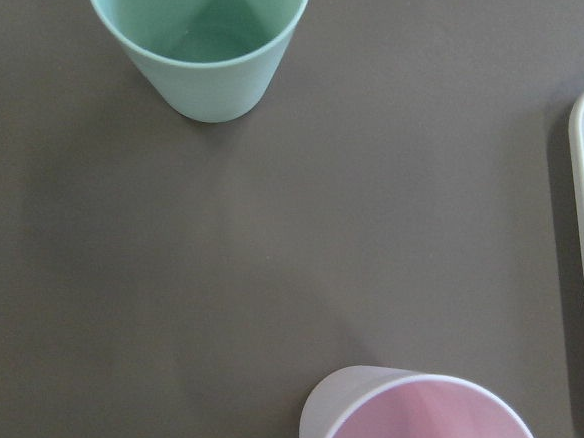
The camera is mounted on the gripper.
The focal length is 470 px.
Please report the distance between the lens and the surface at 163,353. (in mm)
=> 215 millimeters
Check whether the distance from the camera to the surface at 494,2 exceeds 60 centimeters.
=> no
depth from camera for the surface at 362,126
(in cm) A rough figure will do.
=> 24 centimeters
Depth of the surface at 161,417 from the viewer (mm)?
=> 211 millimeters
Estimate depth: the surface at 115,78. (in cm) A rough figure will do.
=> 23 centimeters
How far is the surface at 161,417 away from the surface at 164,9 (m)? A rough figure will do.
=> 0.19 meters
